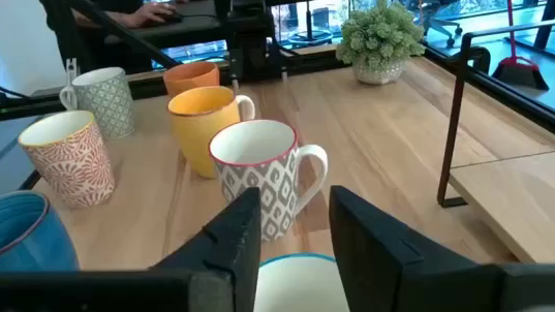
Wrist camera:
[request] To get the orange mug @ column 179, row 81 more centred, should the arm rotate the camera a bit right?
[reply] no
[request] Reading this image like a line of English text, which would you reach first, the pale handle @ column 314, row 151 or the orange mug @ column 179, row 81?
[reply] the orange mug
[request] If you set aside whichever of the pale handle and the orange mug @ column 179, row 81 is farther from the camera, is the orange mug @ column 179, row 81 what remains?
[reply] no
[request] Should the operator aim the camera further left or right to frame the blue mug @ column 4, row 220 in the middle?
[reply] left
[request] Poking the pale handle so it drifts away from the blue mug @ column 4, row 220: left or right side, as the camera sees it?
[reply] left
